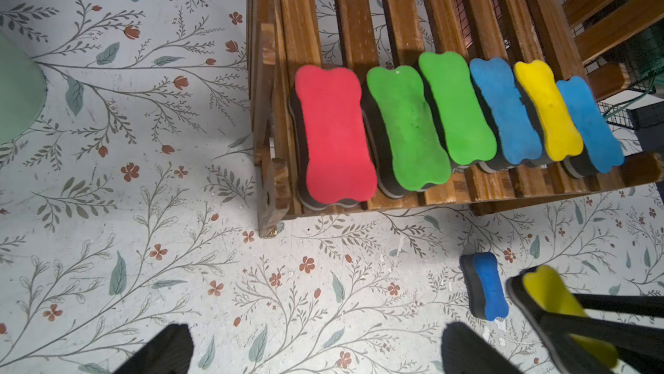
How far left or right should I steer the arm to line up with the yellow eraser @ (554, 293)?
[A] right by 175 mm
[B] left by 175 mm
A
left/right distance from the fingertips to the blue eraser @ (487, 284)
[A] right by 203 mm
[B] left by 203 mm
A
How far is the blue eraser @ (487, 284) from me, looking through this camera?
[A] 51 mm
[B] 93 mm
[C] 169 mm
[D] 309 mm
D
